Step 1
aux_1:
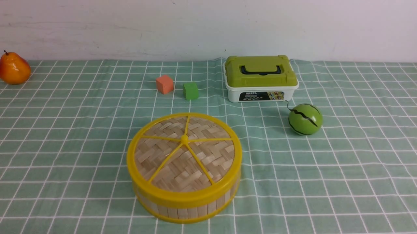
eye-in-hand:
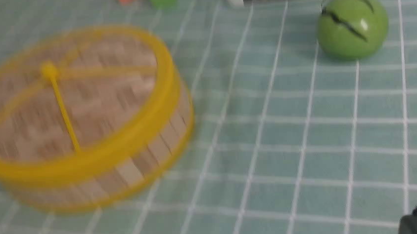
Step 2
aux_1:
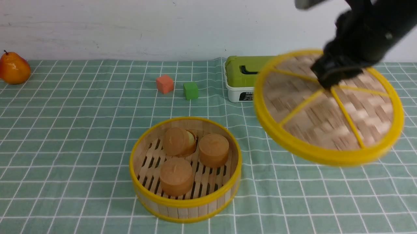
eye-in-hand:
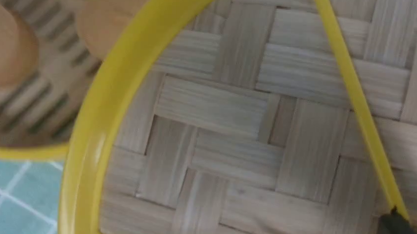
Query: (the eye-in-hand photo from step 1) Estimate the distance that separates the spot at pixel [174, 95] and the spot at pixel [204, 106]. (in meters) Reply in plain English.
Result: Estimated: 0.100 meters.
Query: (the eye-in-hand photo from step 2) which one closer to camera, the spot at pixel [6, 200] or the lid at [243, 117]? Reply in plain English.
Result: I'd say the lid at [243, 117].
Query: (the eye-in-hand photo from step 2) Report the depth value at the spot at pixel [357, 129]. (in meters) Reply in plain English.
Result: That's 0.130 meters.
